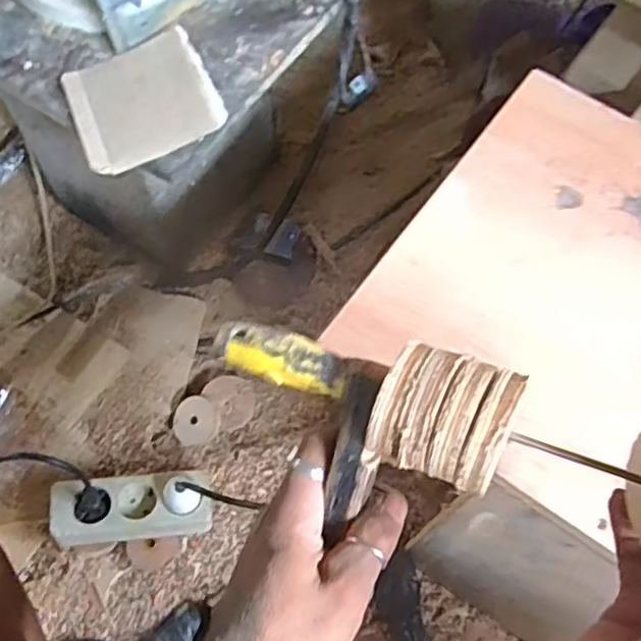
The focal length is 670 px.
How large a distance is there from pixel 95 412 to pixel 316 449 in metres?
0.504

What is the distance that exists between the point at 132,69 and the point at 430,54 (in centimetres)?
61.8

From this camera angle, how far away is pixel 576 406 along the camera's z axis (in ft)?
1.383

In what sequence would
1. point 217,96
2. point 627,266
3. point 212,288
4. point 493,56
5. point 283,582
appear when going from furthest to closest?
point 493,56, point 212,288, point 217,96, point 627,266, point 283,582

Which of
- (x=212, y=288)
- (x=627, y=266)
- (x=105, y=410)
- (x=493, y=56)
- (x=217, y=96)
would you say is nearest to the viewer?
(x=627, y=266)

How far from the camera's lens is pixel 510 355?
0.431 metres

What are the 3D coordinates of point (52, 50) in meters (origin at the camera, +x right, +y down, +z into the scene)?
(-0.231, -0.228, 0.589)

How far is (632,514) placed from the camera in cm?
28.0

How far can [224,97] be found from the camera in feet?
1.843

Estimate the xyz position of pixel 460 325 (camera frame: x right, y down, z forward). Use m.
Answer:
(0.088, 0.005, 0.439)

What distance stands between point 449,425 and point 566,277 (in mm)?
233

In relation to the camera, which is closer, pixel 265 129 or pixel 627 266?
pixel 627 266

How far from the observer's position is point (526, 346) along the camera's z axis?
43.4 centimetres

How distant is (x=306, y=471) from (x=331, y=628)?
0.232ft

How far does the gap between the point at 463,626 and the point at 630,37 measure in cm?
55.5

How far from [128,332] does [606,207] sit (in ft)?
1.766

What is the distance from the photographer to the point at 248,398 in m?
0.739

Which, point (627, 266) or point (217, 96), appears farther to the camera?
point (217, 96)

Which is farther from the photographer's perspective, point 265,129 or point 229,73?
point 265,129

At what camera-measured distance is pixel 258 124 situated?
842 millimetres

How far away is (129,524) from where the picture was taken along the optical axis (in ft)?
2.097

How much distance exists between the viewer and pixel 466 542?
50.2 centimetres

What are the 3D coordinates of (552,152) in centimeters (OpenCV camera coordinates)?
(16.9, -12.0, 52.1)
